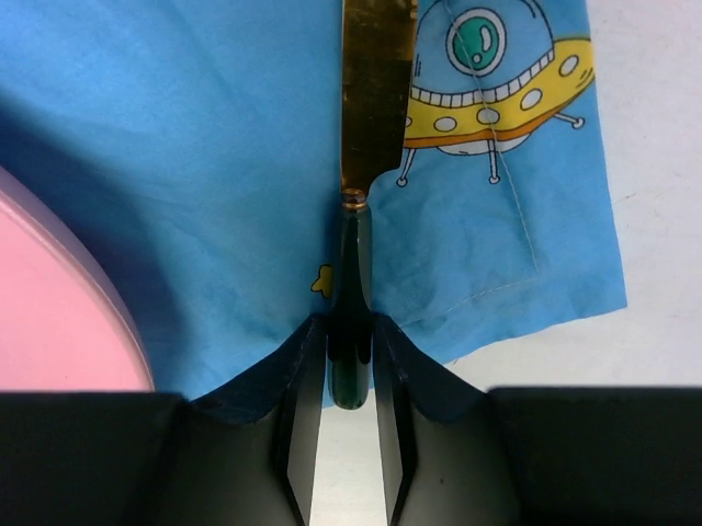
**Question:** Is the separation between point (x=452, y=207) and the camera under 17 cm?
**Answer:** Yep.

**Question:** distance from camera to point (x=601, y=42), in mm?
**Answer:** 105 mm.

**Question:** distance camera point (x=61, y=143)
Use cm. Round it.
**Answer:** 10 cm.

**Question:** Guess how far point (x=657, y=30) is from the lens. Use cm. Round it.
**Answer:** 11 cm.

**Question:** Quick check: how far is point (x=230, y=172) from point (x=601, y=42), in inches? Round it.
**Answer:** 4 in.

